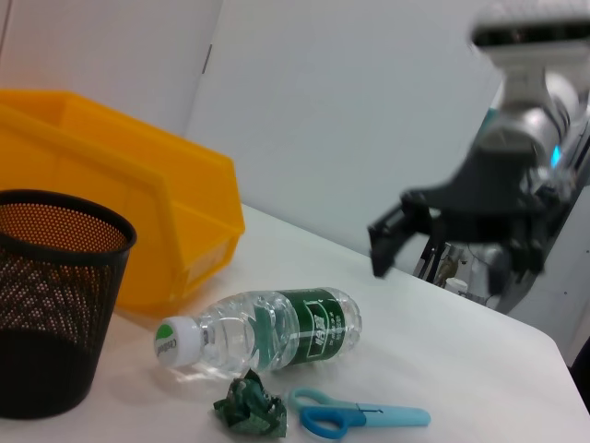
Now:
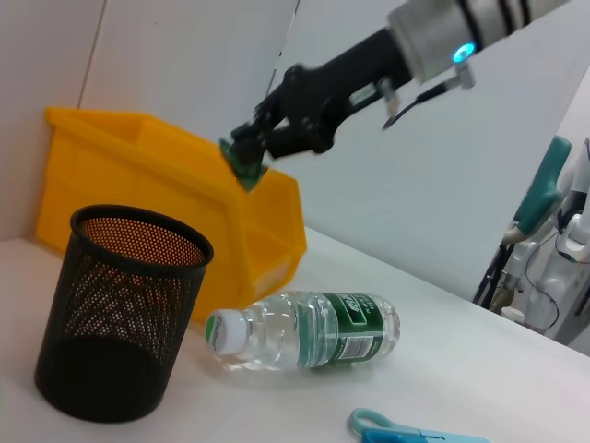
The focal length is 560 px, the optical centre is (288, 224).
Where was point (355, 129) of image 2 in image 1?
[294, 106]
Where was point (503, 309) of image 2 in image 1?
[448, 280]
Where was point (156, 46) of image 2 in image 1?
[77, 20]
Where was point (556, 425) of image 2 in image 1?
[492, 391]
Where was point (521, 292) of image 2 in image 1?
[464, 263]
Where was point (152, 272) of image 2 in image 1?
[67, 260]
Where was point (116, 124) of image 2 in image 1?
[37, 104]
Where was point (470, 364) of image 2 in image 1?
[410, 336]
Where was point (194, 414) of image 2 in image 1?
[125, 405]
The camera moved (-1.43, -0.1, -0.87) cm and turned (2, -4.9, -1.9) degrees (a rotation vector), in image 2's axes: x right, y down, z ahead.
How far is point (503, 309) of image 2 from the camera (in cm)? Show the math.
Match in image 1: (448, 280)
Lens distortion: small
With the camera's turn undone = (448, 280) rotated by (-2, 4.9, 1.9) degrees = (500, 308)
Shift in x = 500 - 503 = -3 px, too small to triangulate
Estimated depth ≈ 217.3 cm
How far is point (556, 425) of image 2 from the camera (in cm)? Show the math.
Match in image 1: (492, 391)
Lens distortion: small
With the camera's turn undone = (492, 391) rotated by (-2, 4.9, 1.9) degrees = (545, 427)
Shift in x = 545 - 556 = -11 px
Pixels from centre = 545 - 288 = 257 px
Depth = (focal length · move right - pixels from centre · move ahead) / shift = (560 · (-1.43) - 257 · (-0.87)) / (-11) = (-800.8 - (-223.59)) / (-11) = -577.21 / (-11) = 52.5 cm
